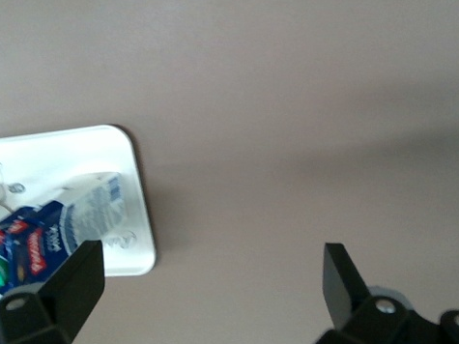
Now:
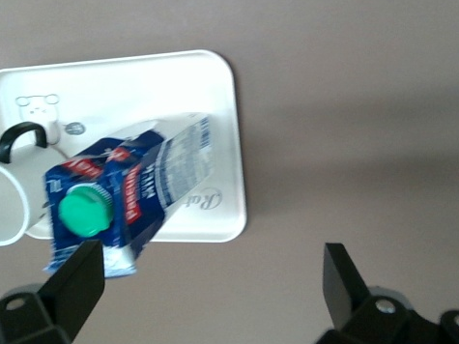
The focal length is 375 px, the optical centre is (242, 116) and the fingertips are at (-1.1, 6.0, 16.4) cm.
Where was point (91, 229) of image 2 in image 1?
out of view
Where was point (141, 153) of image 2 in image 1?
[40, 222]
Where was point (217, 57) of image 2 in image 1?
[118, 130]
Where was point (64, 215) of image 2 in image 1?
out of view
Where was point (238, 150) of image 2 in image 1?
[142, 201]
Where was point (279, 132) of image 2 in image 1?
[174, 185]
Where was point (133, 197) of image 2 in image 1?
[37, 254]
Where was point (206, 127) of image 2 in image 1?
[114, 184]
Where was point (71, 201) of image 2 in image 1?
out of view
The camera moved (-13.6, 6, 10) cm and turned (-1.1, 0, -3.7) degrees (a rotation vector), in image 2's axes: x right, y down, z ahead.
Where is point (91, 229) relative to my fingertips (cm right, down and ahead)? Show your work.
Same point in image 1: out of view, so can't triangulate
Depth by eye ≈ 23.6 cm
Right of the camera = (x − centre x) × depth ÷ focal length = (91 − 242) × 23.6 ÷ 375 = -9.5 cm
Down from the camera = (y − centre y) × depth ÷ focal length = (229 − 116) × 23.6 ÷ 375 = 7.1 cm
From the fingertips = (right, down, depth) − fingertips = (-9.5, 7.1, 23.6) − (-1.1, 6.0, 16.4) = (-8.4, 1.1, 7.2) cm
Between the fingers? no
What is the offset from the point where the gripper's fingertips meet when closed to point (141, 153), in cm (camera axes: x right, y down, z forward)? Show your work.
Same point in image 1: (40, 222)
Lens distortion: small
Corrected for the turn = (40, 222) rotated by (1.1, 0, 3.7) degrees = (35, 201)
Parallax in x = 35 − 141 = -106 px
Pixels from centre = 35 − 242 = -207 px
Depth = (focal length × move right − pixels from centre × move ahead) ÷ parallax = (375 × (-13.6) − (-207) × 10) ÷ (-106) = (-5100 − (-2070)) ÷ (-106) = -3030 ÷ (-106) = 28.6 cm
Right of the camera = (x − centre x) × depth ÷ focal length = (141 − 242) × 28.6 ÷ 375 = -7.7 cm
Down from the camera = (y − centre y) × depth ÷ focal length = (153 − 116) × 28.6 ÷ 375 = 2.8 cm
From the fingertips = (right, down, depth) − fingertips = (-7.7, 2.8, 28.6) − (-1.1, 6.0, 16.4) = (-6.6, -3.2, 12.2) cm
Between the fingers? no
